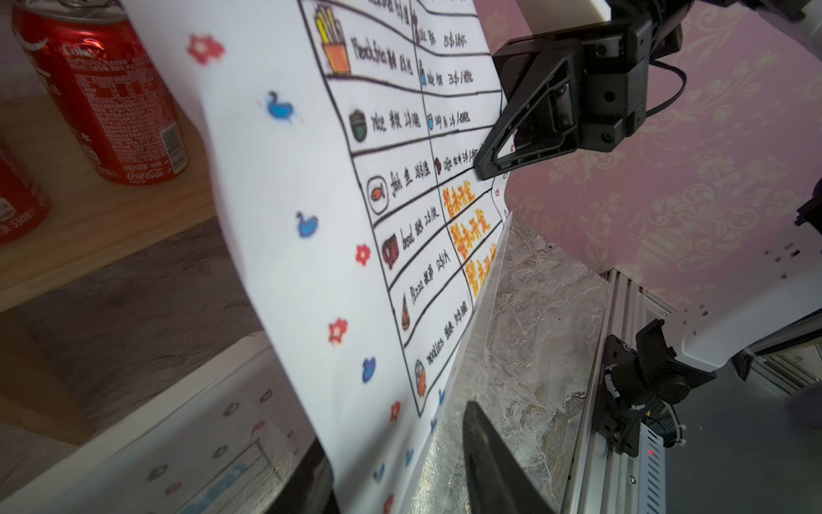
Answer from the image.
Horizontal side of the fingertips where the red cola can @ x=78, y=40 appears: left
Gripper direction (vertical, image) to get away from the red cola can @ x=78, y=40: down.
